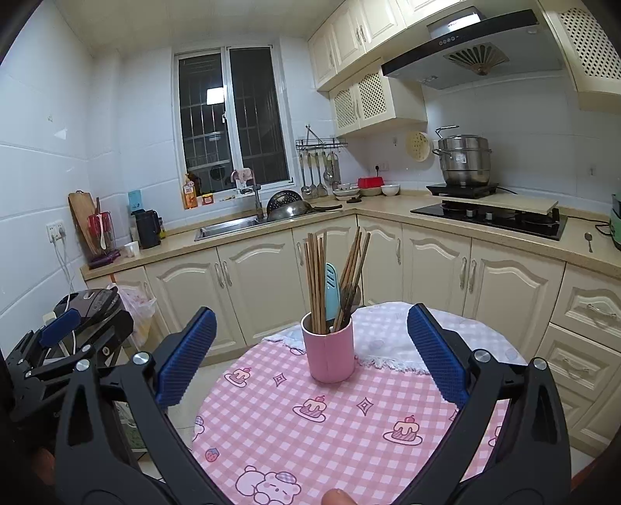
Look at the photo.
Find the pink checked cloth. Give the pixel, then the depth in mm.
(330,427), 264 millimetres
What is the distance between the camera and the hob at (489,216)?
About 760 millimetres
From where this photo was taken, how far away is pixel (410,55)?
About 801 millimetres
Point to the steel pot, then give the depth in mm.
(462,161), 914 millimetres
